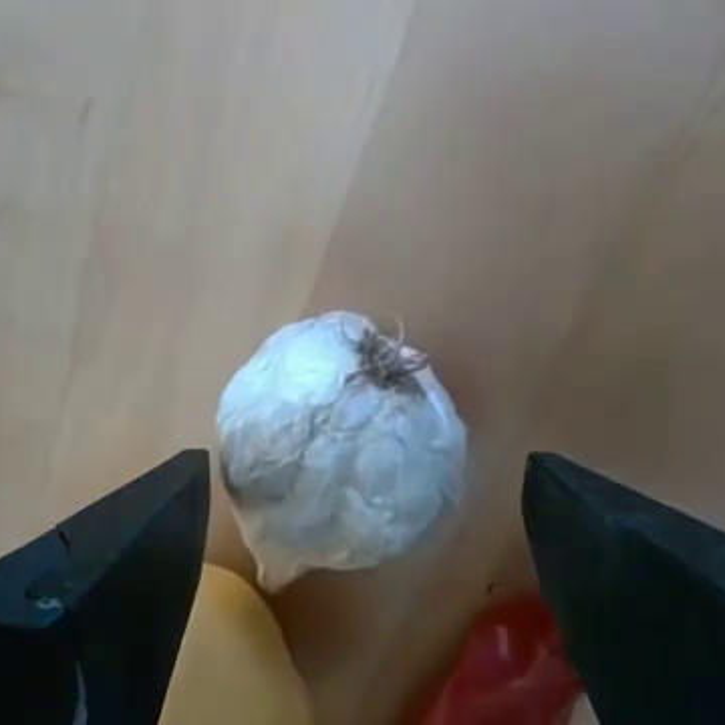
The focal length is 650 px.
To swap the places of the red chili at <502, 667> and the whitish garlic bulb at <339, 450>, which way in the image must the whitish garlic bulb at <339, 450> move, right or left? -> right
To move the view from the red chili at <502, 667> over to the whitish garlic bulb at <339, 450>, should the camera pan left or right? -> left
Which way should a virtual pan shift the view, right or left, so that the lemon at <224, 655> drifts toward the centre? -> left
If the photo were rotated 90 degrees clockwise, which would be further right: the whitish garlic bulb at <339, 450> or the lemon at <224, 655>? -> the whitish garlic bulb
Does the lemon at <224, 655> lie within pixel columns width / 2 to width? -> no
